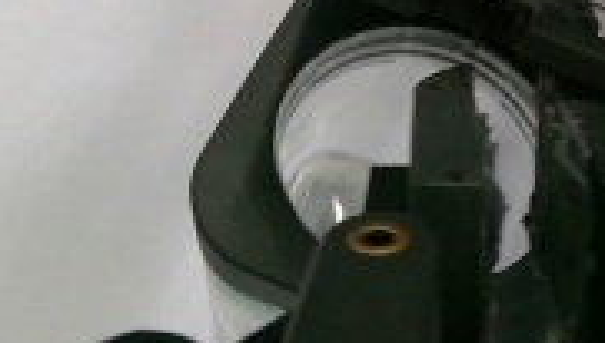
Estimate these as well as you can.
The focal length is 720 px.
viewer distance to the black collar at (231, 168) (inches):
5.3
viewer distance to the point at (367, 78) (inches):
5.2
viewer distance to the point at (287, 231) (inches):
4.6
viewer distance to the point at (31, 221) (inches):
8.5
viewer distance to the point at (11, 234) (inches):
8.5
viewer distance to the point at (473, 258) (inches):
3.1
